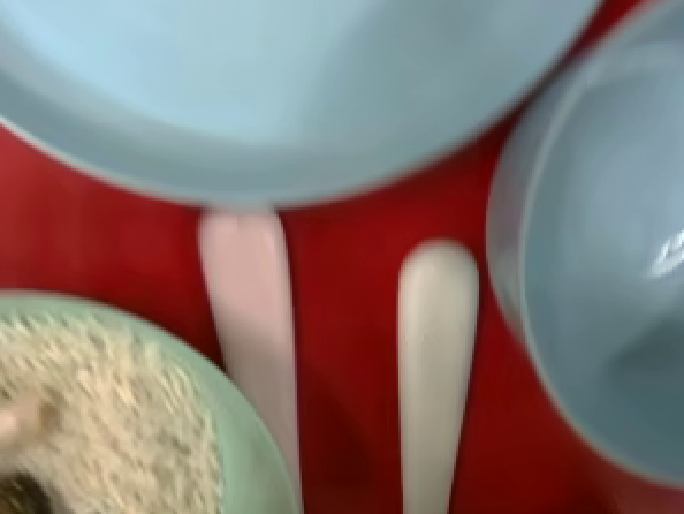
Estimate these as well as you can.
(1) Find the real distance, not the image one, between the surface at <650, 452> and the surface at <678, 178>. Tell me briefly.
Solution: About 7.7 cm, straight-line.
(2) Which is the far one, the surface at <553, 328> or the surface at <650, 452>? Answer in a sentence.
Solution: That's the surface at <553, 328>.
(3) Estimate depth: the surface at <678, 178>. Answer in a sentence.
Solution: It's 21.7 cm away.
